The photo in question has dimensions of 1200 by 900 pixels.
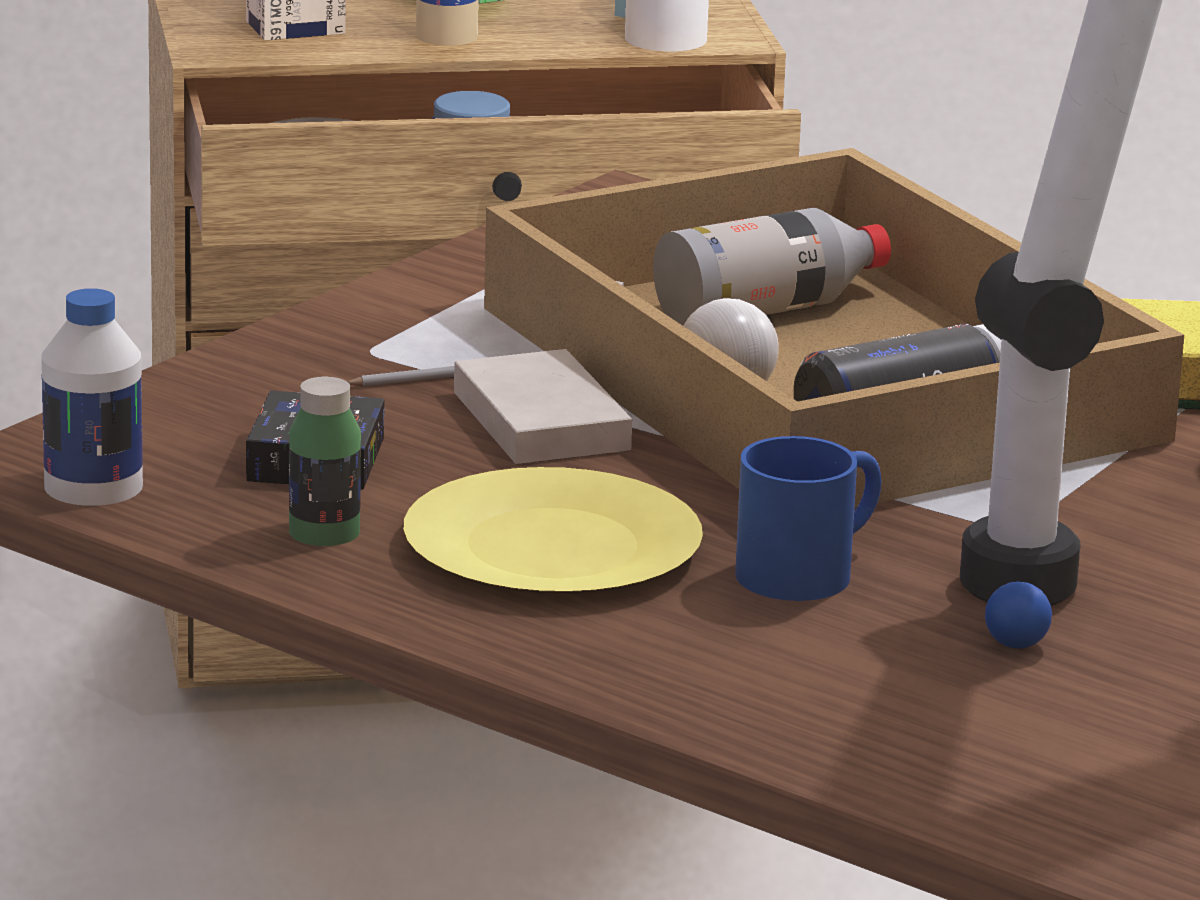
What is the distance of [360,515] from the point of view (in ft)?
8.726

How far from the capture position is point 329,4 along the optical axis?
4141 mm

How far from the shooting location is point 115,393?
263.6 cm

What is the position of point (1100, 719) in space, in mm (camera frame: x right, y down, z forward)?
(284, 153, 2433)

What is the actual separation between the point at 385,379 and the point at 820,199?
404 millimetres

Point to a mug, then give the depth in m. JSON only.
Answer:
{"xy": [800, 516], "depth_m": 2.543}

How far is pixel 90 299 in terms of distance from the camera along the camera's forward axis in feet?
8.644

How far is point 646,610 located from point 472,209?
4.918 feet

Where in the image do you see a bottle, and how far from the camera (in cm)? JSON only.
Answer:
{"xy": [92, 405], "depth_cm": 263.4}

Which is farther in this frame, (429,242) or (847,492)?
(429,242)

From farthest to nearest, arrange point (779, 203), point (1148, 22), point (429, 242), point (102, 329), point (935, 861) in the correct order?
point (429, 242)
point (779, 203)
point (102, 329)
point (1148, 22)
point (935, 861)

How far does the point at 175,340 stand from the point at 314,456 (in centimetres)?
158.4

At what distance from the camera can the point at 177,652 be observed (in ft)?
14.100

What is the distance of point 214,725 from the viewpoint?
423.1 cm

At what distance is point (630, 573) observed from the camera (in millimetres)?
2565

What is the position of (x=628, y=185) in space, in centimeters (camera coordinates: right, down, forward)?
(2.0, -18.6, 300.7)

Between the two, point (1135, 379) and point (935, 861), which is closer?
point (935, 861)

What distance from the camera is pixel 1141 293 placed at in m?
5.403

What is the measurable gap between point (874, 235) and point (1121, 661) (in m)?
0.582
